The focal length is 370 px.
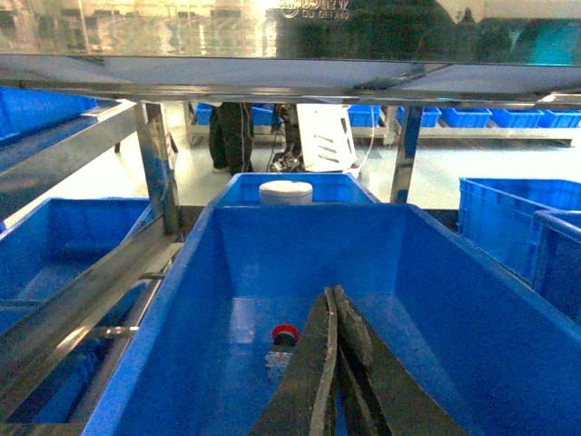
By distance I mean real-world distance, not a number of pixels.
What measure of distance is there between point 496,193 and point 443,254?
1.528 ft

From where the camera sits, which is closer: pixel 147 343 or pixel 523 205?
pixel 147 343

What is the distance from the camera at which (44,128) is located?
69.6cm

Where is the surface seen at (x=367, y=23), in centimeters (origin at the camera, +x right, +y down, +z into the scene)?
(3.2, -9.3, 16.7)

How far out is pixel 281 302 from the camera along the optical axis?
64.3cm

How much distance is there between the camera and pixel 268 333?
562 millimetres

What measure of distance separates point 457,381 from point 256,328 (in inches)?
11.41

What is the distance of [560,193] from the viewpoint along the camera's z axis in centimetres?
105.6

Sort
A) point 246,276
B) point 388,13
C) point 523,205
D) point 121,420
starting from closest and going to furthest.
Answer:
point 388,13 < point 121,420 < point 246,276 < point 523,205

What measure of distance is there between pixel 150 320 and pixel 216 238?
28.9cm

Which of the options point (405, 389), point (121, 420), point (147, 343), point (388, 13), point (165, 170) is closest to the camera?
point (405, 389)

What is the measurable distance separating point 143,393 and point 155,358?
0.03 metres

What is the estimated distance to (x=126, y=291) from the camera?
728 mm

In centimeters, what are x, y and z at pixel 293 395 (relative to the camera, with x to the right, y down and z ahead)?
(-0.1, 3.0, 6.5)

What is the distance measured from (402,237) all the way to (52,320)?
0.57 metres

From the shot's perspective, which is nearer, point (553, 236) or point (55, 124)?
point (553, 236)

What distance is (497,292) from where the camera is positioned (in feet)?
1.23

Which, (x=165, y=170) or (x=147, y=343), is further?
(x=165, y=170)

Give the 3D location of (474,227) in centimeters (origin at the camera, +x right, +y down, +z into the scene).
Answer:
(46.8, 0.1, 97.5)

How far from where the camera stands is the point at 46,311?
54.1cm

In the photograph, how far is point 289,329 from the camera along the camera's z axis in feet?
1.70

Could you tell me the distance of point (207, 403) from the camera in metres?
0.43

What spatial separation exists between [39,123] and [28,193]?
23.2 cm
